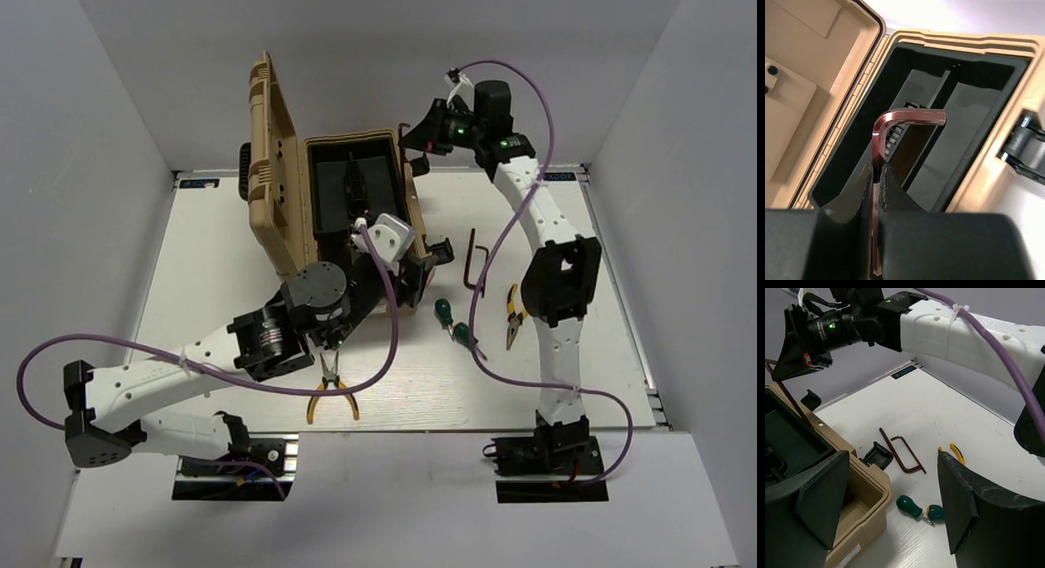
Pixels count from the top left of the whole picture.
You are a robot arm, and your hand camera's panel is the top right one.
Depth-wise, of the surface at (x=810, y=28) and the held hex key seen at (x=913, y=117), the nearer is the held hex key seen at (x=913, y=117).
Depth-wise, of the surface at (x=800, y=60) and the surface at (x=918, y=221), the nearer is the surface at (x=918, y=221).
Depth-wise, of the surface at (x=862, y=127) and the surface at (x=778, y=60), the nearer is the surface at (x=778, y=60).
